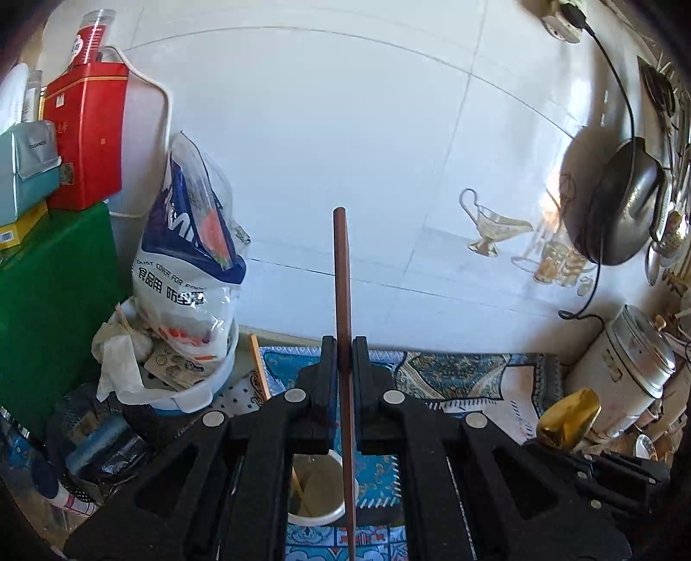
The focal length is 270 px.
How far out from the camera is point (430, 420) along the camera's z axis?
67 mm

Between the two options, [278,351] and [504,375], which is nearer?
[278,351]

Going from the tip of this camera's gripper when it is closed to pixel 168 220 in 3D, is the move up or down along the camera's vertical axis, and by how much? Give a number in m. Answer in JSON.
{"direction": "up", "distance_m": 0.084}

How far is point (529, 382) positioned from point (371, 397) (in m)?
0.574

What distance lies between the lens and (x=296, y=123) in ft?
0.810

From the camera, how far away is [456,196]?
0.290 metres

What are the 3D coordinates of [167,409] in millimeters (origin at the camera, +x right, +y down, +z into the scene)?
(-210, 155, 231)

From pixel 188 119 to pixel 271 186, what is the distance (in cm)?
14.0

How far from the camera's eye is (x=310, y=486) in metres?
0.216

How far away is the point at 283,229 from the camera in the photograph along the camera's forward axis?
31.6cm

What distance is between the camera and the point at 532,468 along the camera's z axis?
0.042 metres

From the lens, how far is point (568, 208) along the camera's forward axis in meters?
0.284

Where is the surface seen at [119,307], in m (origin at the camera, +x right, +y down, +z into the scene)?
(-0.292, 0.038, 0.249)

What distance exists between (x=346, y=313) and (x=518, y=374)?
533mm

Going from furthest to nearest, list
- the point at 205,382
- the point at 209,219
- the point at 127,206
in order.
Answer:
the point at 127,206 > the point at 205,382 > the point at 209,219

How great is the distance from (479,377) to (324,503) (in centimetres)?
39.0

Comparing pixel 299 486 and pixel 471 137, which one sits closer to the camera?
pixel 299 486

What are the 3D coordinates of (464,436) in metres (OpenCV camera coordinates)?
(0.034, 0.045, 0.061)

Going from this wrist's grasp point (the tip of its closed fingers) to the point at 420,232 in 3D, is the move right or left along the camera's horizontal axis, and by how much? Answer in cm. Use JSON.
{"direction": "right", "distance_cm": 9.3}

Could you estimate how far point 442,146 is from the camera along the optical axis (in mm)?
258

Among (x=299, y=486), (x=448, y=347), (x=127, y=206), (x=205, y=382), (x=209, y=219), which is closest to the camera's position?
(x=209, y=219)

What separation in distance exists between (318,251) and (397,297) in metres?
0.130

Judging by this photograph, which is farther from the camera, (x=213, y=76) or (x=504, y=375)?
(x=504, y=375)

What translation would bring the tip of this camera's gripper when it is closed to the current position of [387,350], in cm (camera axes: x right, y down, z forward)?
(6.9, 8.6, 29.9)

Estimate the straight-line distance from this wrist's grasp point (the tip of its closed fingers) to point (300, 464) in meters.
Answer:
0.188

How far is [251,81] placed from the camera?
21.5 centimetres

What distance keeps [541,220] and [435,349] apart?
27.6 centimetres
